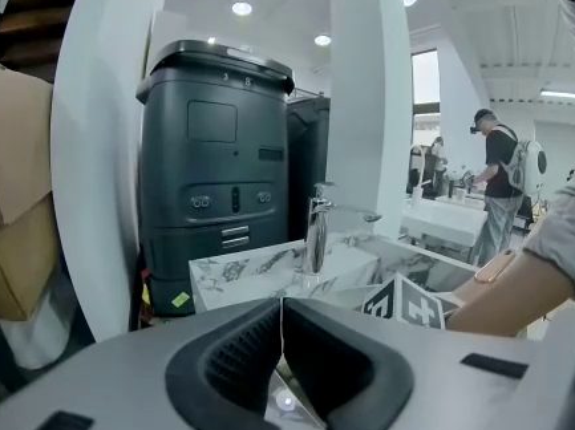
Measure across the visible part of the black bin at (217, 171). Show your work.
Actual size ≈ 54.7 cm
Opposite edges: (138, 179), (288, 179)
Size in the image = 288 − 138 = 150 px
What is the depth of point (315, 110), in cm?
99.6
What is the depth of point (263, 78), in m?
0.668
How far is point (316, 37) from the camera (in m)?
3.940
